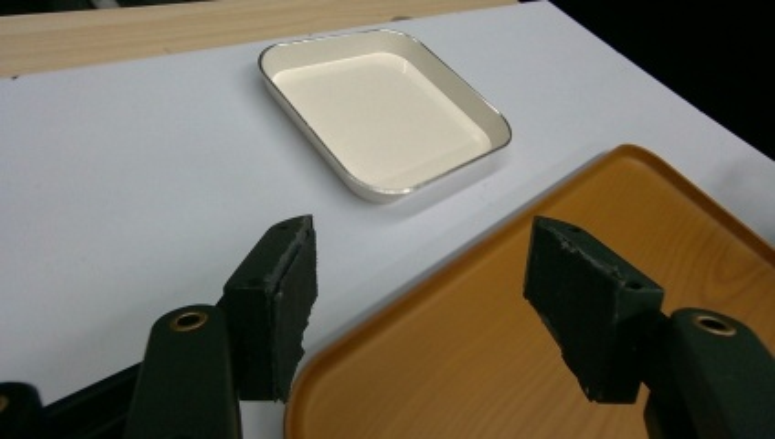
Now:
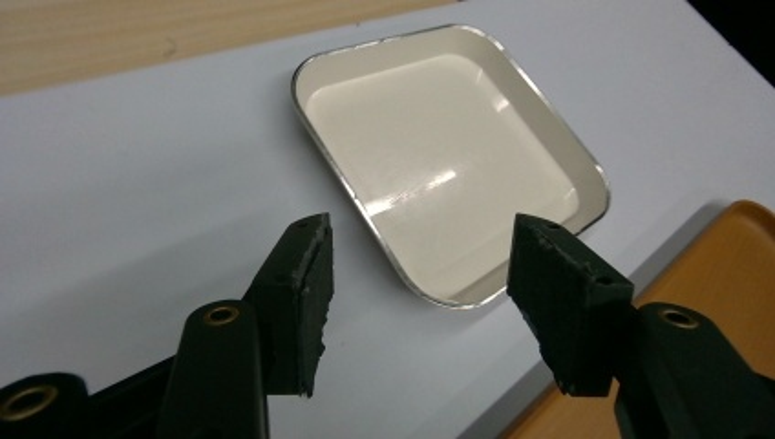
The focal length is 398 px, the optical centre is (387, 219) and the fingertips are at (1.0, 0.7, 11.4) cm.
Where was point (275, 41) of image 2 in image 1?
[246, 42]
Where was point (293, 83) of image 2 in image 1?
[260, 62]
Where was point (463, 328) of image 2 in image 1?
[406, 218]
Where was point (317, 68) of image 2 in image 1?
[278, 53]
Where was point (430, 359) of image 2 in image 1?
[381, 236]
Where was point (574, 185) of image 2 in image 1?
[486, 132]
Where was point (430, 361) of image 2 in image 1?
[381, 237]
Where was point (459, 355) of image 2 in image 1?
[404, 235]
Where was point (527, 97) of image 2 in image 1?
[443, 75]
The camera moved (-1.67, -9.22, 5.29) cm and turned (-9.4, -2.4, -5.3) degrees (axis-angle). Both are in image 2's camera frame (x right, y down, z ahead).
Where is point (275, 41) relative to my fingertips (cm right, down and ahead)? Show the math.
In image 1: (246, 42)
Lens distortion: small
Without the rotation = (246, 42) rotated by (9.4, 2.4, 5.3) degrees = (273, -53)
Disparity in y = -53 - 41 = -94 px
Pixels from centre = -53 - 219 = -272 px
Depth = (focal length · move down - pixels from centre · move ahead) / disparity = (398 · (-9.22) - (-272) · 5.29) / (-94) = (-3669.56 - (-1438.88)) / (-94) = -2230.68 / (-94) = 23.7 cm
Right of the camera ≈ -6.8 cm
Down from the camera ≈ -10.7 cm
From the fingertips = (right, down, depth) - fingertips = (-6.8, -10.7, 23.7) - (1.0, 0.7, 11.4) = (-7.8, -11.4, 12.3) cm
Would closing now pinch that exact spot? no
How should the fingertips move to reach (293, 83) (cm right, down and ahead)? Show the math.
In image 1: (260, 62)
Lens distortion: small
Without the rotation = (260, 62) rotated by (9.4, 2.4, 5.3) degrees = (287, -28)
Disparity in y = -28 - 83 = -111 px
Pixels from centre = -28 - 219 = -247 px
Depth = (focal length · move down - pixels from centre · move ahead) / disparity = (398 · (-9.22) - (-247) · 5.29) / (-111) = (-3669.56 - (-1306.63)) / (-111) = -2362.93 / (-111) = 21.3 cm
Right of the camera = (x - centre x) · depth / focal length = (293 - 387) · 21.3 / 398 = -5.0 cm
Down from the camera = (y - centre y) · depth / focal length = (83 - 219) · 21.3 / 398 = -7.3 cm
From the fingertips = (right, down, depth) - fingertips = (-5.0, -7.3, 21.3) - (1.0, 0.7, 11.4) = (-6.0, -8.0, 9.9) cm
Would closing now pinch that exact spot? no
